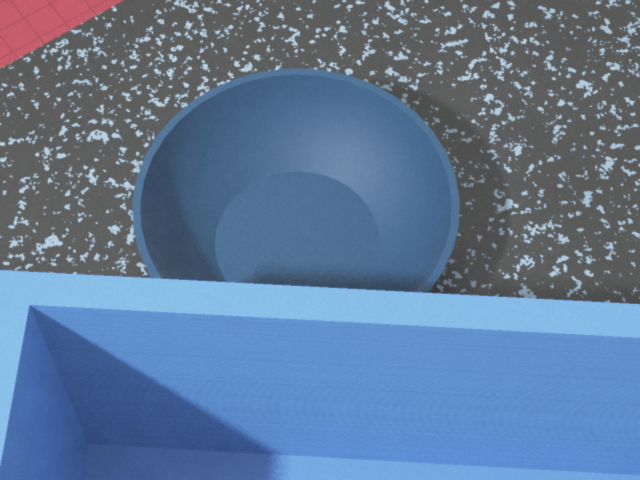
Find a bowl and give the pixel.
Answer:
(297, 188)

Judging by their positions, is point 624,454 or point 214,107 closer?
point 624,454

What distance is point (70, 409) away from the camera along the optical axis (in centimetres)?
47.0

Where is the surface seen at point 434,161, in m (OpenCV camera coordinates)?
(0.045, -0.031, 0.531)

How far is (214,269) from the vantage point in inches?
21.14

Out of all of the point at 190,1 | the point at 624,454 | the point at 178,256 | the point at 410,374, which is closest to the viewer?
the point at 410,374

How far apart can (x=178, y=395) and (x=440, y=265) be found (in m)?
0.111

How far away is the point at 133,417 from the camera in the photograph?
479 mm

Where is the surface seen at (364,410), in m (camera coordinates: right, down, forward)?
(0.015, 0.057, 0.460)

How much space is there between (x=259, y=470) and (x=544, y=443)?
104 mm

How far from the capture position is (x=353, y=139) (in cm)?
55.5

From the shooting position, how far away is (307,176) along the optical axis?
0.559m

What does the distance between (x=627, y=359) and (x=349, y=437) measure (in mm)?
114

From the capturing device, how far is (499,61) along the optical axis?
0.593 m

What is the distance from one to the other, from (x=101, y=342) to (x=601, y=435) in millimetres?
173

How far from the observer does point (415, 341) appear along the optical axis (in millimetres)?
409

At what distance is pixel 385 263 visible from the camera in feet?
1.762

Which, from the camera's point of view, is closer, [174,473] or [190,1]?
[174,473]
